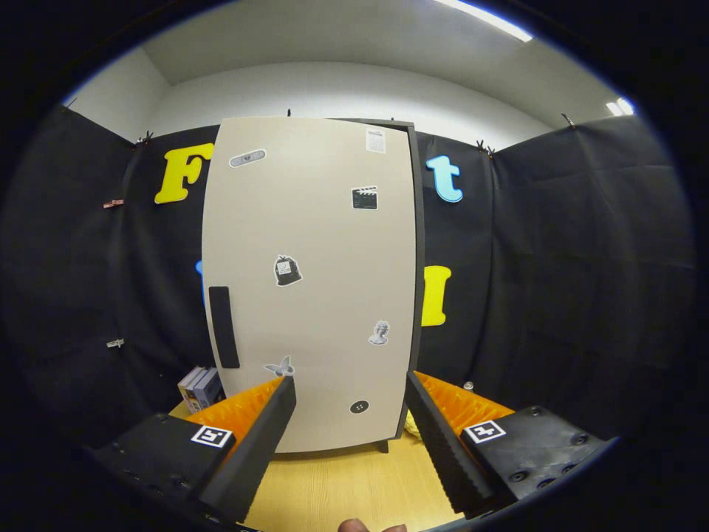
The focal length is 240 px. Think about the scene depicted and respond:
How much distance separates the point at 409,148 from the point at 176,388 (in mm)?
1290

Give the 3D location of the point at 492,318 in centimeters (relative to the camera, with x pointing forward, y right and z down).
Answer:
(102.3, 69.3, 29.6)

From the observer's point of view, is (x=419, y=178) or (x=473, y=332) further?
(x=473, y=332)

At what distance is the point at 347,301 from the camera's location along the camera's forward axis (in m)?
0.359

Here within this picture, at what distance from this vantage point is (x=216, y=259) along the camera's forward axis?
28.4 cm

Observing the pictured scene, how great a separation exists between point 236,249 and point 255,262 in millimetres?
34

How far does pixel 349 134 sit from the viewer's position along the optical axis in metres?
0.349

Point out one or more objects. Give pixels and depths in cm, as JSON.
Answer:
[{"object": "closed shoe cabinet door", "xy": [313, 281], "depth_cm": 33.8}]

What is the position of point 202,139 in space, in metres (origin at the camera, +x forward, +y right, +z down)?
(0.702, -0.635, -0.619)

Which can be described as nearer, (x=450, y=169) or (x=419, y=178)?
(x=419, y=178)

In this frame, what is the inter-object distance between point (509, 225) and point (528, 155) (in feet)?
1.417

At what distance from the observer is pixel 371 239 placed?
37.3 centimetres

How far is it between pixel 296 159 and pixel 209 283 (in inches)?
9.52

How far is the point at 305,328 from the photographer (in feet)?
1.097

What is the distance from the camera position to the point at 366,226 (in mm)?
369

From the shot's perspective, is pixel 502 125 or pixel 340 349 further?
pixel 502 125

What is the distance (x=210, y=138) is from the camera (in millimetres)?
710

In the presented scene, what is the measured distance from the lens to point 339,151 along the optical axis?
1.129 feet
